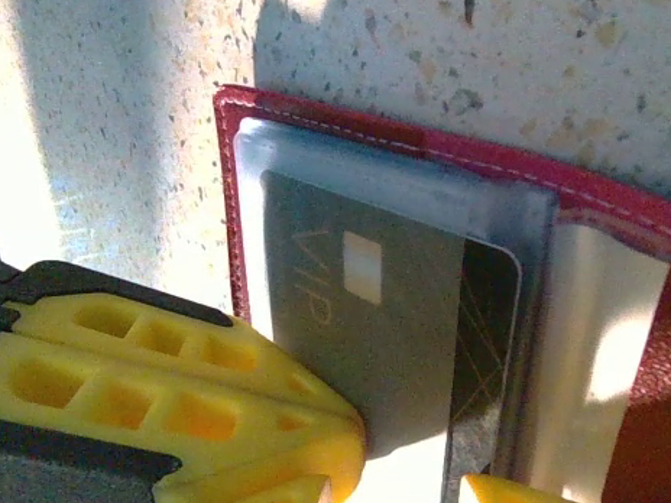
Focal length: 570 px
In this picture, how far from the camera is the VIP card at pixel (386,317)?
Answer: 9.1 centimetres
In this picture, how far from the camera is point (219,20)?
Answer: 13.0 centimetres
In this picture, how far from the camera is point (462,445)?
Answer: 8.6 centimetres
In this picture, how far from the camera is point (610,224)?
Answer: 6.3 centimetres
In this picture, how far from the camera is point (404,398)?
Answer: 9.4 centimetres
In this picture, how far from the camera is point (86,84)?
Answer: 21.3 centimetres
